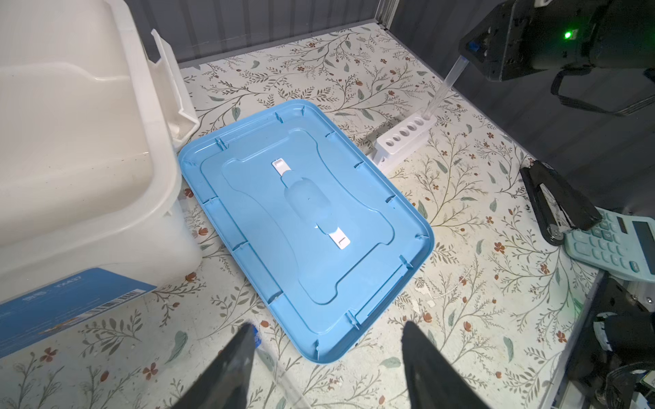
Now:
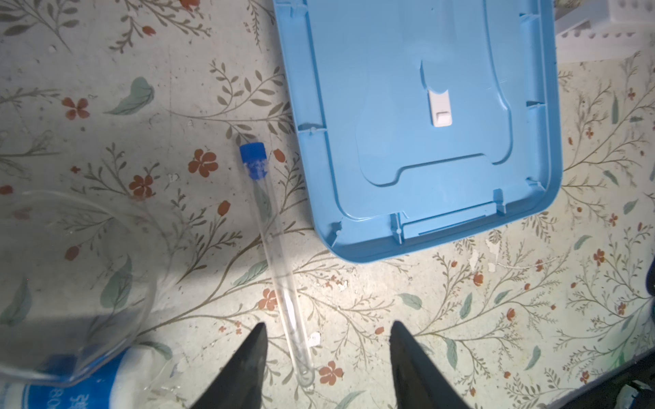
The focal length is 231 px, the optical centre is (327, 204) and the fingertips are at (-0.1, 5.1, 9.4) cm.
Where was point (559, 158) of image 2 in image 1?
[422, 215]
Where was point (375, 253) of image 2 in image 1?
[347, 345]
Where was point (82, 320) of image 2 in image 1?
out of view
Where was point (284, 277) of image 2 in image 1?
[299, 401]
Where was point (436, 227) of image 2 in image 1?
[376, 303]
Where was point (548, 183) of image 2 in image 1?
[427, 231]
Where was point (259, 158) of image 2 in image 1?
[253, 333]
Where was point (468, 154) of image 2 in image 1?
[370, 249]
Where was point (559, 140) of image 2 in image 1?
[415, 208]
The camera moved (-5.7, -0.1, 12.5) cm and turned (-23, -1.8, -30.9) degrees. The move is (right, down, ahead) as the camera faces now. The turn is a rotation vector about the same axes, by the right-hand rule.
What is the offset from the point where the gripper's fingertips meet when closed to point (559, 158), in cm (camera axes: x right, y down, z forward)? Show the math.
Same point in image 1: (422, 215)
Lens distortion: small
Without the rotation = (422, 215) rotated by (23, 1.8, 30.9) degrees = (437, 176)
Parallax in x = 437 - 559 = -122 px
Pixels from centre = 437 - 327 = 110 px
Depth = (focal length · move right - pixels from centre · move ahead) / parallax = (231 · (-5.7) - 110 · 12.5) / (-122) = (-1316.7 - 1375) / (-122) = -2691.7 / (-122) = 22.1 cm
Right of the camera ≈ 22.4 cm
Down from the camera ≈ -4.2 cm
Offset = (right, down, depth) - fingertips = (22.4, -4.2, 22.1) - (-0.1, 5.1, 9.4) = (22.5, -9.3, 12.7) cm
Is that point where the fingertips would close? no
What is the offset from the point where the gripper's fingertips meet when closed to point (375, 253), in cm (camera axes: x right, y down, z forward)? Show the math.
Same point in image 1: (347, 345)
Lens distortion: small, but non-square pixels can throw off triangulation
Estimated depth ≈ 17.2 cm
Right of the camera ≈ 3.5 cm
Down from the camera ≈ 3.4 cm
Offset = (right, down, depth) - fingertips = (3.5, 3.4, 17.2) - (-0.1, 5.1, 9.4) = (3.6, -1.7, 7.8) cm
Is that point where the fingertips would close? no
